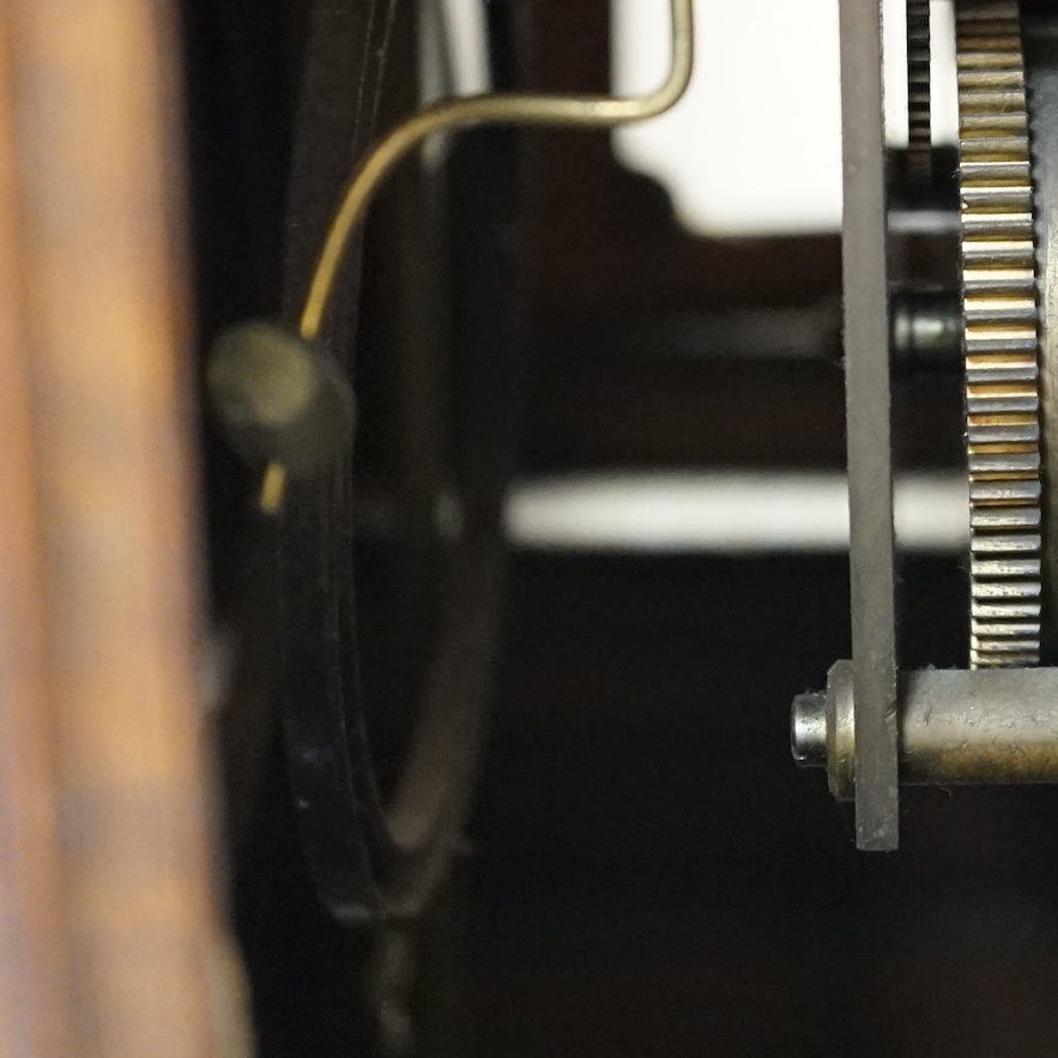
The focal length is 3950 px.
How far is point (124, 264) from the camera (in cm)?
25.5
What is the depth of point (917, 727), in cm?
34.3
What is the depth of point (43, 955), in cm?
25.9
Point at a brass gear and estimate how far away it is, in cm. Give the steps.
Pixel: (999, 334)
Opposite edges: (989, 0), (1010, 663)
Apparent size = sqrt((1010 - 989)**2 + (663 - 0)**2) = 663 px
True size ~ 6.2 cm
Distance = focal length * true size / apparent size = 3950 * 6.2 / 663 = 36.9 cm
